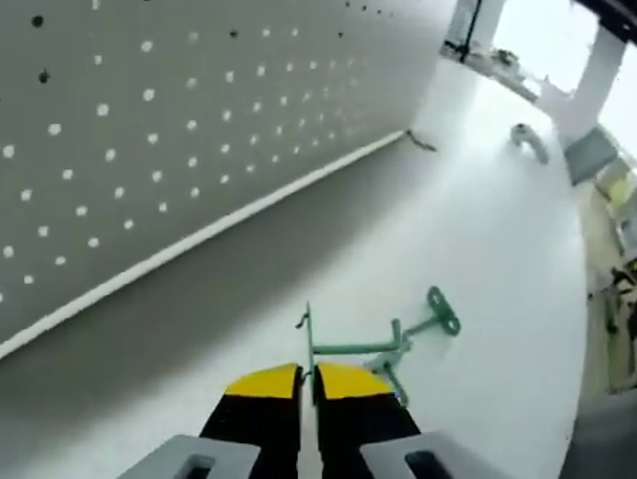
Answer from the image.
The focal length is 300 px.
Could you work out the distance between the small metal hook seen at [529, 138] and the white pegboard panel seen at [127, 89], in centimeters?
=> 80.4 cm
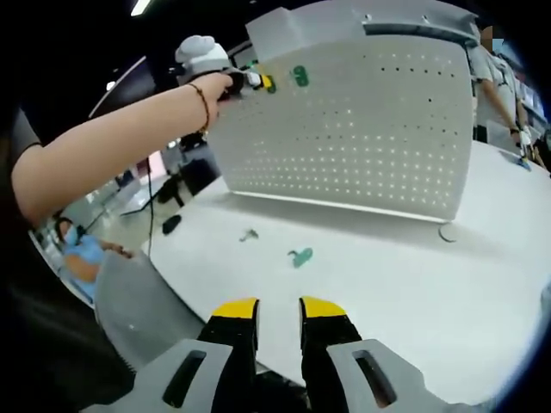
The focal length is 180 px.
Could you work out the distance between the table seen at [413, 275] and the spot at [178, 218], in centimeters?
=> 74.4 cm
